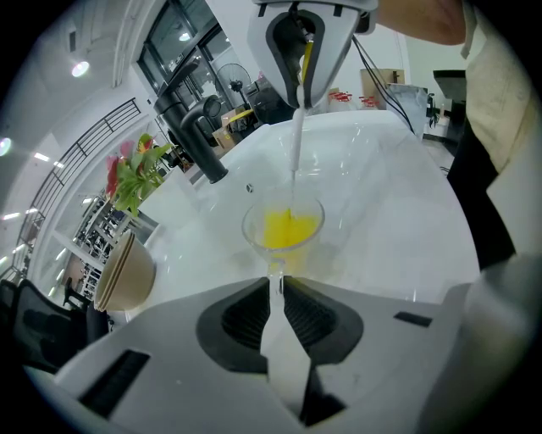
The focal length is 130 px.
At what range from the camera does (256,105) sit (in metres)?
1.365

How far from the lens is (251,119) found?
67.86 inches

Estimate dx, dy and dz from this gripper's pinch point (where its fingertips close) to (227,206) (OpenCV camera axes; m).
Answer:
(-0.072, -0.065, 0.061)

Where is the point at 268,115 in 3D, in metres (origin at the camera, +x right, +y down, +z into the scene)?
(-0.061, -1.289, 1.415)

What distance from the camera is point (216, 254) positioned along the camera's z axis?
0.122m

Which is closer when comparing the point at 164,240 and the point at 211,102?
the point at 211,102

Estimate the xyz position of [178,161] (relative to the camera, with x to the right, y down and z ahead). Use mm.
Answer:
(-2847, -1602, 3144)

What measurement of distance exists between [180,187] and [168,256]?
9.8 centimetres

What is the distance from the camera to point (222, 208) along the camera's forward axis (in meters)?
0.173

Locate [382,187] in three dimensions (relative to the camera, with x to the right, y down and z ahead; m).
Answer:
(0.104, -0.026, 0.099)

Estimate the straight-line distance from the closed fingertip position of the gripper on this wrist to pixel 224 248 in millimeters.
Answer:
62

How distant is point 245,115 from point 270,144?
78.56 inches

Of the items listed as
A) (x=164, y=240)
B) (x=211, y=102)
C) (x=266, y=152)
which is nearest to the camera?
(x=211, y=102)

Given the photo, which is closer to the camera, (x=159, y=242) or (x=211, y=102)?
(x=211, y=102)

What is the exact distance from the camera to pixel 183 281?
111 mm

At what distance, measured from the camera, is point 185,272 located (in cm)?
11.8

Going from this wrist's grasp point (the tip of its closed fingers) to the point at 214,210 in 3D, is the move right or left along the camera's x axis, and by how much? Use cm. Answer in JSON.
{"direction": "left", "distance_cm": 9.3}

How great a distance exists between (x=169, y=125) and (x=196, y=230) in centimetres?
17.6

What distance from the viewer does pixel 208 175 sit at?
0.736 ft

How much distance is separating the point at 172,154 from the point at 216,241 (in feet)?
14.508

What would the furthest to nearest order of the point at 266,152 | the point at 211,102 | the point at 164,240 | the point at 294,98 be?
1. the point at 266,152
2. the point at 164,240
3. the point at 211,102
4. the point at 294,98

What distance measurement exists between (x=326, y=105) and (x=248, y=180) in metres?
1.605

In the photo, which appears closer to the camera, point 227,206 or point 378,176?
point 378,176

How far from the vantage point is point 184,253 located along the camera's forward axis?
139 millimetres

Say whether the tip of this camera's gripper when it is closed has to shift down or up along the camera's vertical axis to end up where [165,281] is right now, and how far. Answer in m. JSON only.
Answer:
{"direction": "down", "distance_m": 0.028}

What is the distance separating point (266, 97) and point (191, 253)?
183.6 cm

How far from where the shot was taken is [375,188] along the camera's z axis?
0.335 ft
